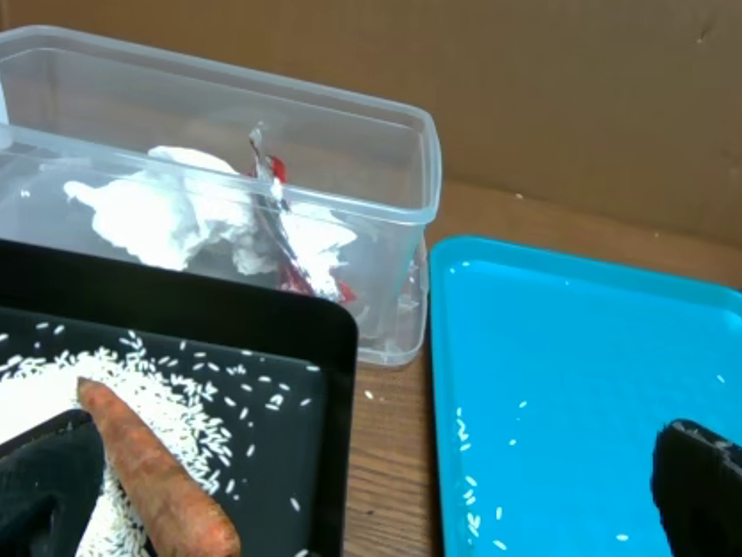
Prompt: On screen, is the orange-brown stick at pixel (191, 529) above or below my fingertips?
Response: below

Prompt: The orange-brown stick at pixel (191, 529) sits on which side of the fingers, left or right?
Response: left

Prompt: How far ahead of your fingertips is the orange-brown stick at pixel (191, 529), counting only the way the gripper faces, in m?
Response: 0.075 m

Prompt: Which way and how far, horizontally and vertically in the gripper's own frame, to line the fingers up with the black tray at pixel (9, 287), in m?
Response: 0.206 m to the left, 0.092 m down

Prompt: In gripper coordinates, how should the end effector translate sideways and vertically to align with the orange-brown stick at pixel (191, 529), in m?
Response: 0.071 m to the left, 0.121 m down

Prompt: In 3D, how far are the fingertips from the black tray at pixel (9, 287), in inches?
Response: 11.9 in

